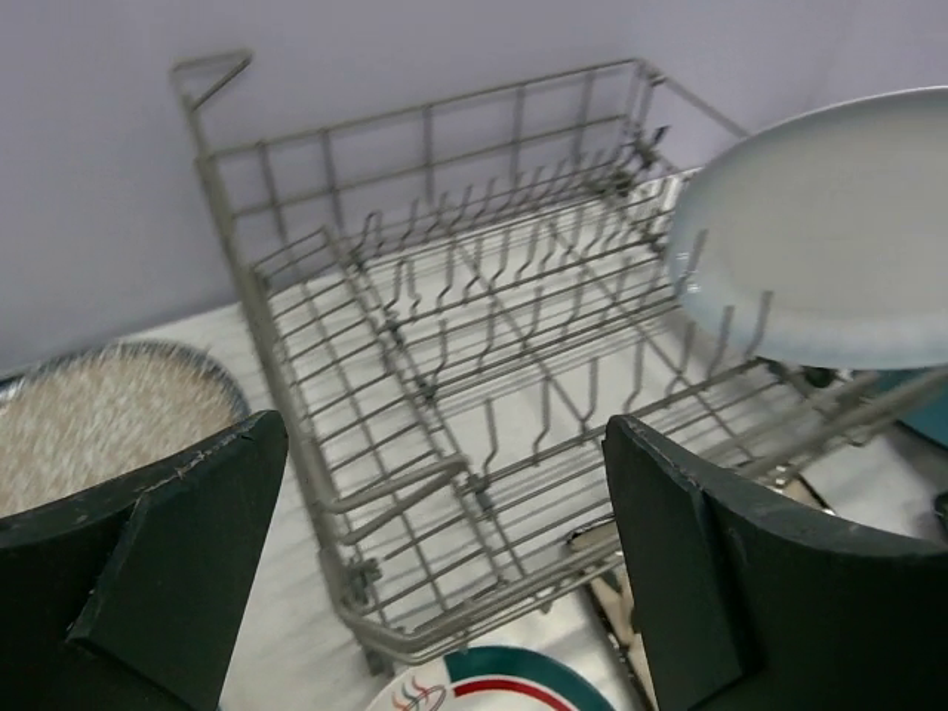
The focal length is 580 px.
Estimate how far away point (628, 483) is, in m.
0.13
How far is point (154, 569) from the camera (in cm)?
8.8
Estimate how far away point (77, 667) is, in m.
0.07
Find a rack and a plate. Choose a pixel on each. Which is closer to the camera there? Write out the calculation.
Rack: at (452, 336), depth ≈ 59.3 cm
Plate: at (810, 230), depth ≈ 45.1 cm
Depths: 45.1 < 59.3
Answer: plate
